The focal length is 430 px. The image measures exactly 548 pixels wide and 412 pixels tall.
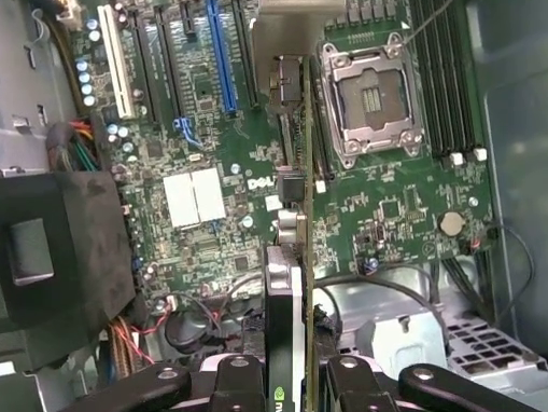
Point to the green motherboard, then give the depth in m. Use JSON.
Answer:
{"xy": [396, 206], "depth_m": 0.361}

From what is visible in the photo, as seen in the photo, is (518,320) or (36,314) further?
(518,320)

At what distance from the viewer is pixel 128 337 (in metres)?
0.294

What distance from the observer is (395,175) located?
358mm

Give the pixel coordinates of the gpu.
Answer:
(286, 302)

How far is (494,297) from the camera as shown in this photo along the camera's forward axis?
0.387 metres

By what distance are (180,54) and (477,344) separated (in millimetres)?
332

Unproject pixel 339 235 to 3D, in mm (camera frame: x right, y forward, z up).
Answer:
(55, 360, -25)

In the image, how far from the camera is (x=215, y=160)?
1.135 ft

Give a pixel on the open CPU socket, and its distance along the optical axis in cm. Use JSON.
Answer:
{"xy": [366, 99], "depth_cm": 34.9}

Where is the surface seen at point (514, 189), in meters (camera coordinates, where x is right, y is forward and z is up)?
(0.191, 0.338, 0.013)

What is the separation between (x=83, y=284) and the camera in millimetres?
236

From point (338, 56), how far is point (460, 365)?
0.834ft

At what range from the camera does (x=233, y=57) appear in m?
0.339

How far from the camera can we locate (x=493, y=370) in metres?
0.300

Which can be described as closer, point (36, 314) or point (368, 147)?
point (36, 314)

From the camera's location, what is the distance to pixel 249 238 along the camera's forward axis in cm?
35.4

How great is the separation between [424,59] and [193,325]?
0.294 m

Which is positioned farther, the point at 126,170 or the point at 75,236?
the point at 126,170

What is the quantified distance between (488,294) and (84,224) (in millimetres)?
344
